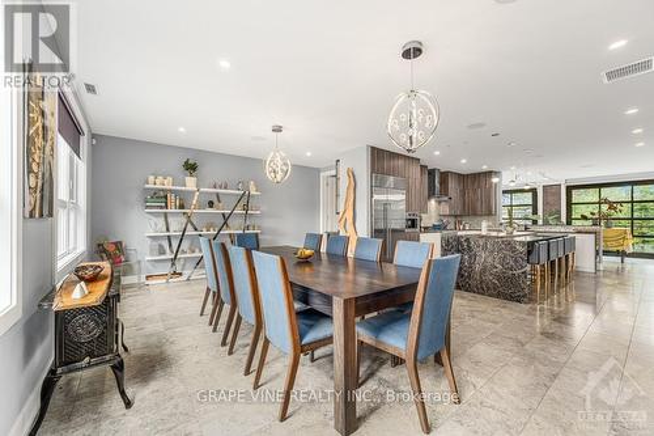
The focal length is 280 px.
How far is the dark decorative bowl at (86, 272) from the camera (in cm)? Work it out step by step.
Opposite edges: (73, 270), (103, 270)
True span ~ 20.8 cm
Span in pixels = 103 - 73 = 30 px
Distance from the camera = focal length * true span / span in pixels = 280 * 20.8 / 30 = 194.1 cm
